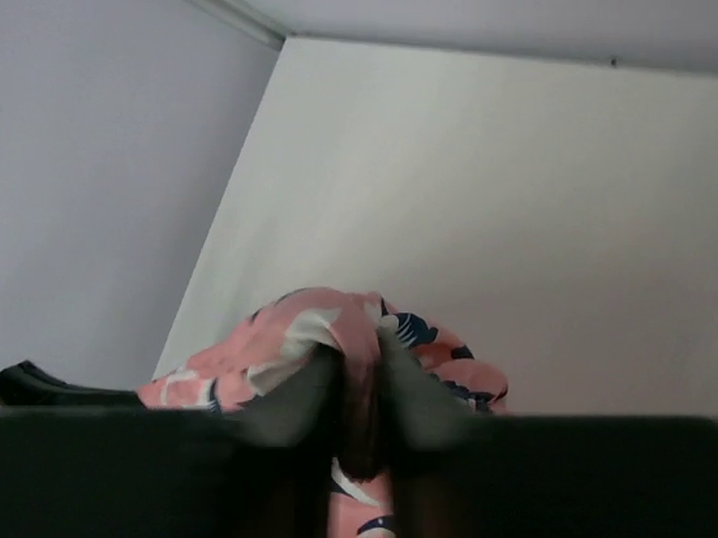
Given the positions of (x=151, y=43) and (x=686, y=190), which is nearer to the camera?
(x=686, y=190)

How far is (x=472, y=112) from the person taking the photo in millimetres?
383

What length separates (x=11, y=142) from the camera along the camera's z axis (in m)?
0.550

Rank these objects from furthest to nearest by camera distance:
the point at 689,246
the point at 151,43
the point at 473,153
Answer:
the point at 151,43 > the point at 473,153 > the point at 689,246

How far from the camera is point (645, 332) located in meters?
0.250

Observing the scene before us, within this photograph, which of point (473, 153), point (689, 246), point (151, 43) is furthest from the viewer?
point (151, 43)

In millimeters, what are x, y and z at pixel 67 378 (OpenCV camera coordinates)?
(-431, 161, 704)

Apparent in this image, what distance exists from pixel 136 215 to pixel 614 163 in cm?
58.8

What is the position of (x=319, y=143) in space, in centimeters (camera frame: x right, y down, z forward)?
(-4.4, -14.8, 55.1)

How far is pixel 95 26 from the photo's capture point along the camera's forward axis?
1.780ft

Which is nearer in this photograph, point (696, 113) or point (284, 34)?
point (696, 113)

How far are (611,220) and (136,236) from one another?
600 millimetres

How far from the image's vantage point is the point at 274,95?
652mm

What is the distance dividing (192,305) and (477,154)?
51.7 cm

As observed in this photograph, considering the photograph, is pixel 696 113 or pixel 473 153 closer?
pixel 696 113

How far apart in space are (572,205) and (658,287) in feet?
0.246

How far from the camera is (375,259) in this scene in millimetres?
433

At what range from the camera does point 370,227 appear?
450mm

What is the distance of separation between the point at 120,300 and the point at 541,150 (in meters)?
0.609

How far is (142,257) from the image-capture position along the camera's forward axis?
68.0 centimetres

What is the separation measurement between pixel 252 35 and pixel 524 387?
0.550 metres

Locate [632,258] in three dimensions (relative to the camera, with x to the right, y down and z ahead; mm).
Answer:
(155, -7, 264)

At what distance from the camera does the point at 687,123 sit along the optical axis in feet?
0.850
